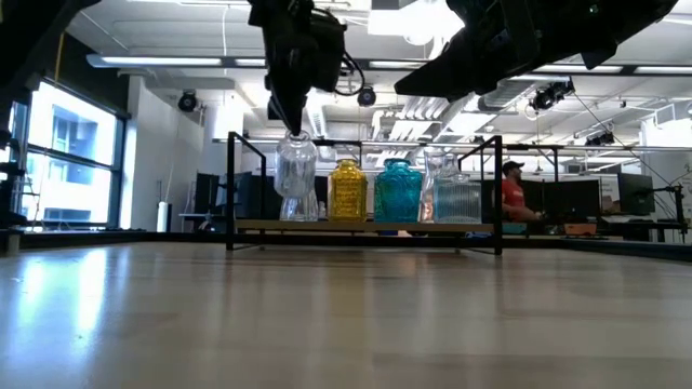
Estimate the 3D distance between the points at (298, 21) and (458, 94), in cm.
33.4
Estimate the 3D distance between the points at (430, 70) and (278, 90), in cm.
24.0
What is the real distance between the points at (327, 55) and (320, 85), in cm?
5.0
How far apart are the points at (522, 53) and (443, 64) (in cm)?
8.8
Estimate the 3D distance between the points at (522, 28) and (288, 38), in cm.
28.5
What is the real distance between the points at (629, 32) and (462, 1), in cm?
17.7
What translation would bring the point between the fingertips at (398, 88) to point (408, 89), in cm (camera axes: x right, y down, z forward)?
0.9, 0.3, -0.6
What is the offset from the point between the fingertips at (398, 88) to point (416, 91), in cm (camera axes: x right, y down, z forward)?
1.7, 0.5, -0.7
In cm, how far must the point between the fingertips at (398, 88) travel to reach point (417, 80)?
2.1
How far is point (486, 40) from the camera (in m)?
0.329
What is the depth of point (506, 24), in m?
0.271
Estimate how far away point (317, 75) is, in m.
0.549
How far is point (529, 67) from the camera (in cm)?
27.8
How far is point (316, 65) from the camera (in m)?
0.530
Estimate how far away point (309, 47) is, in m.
0.454
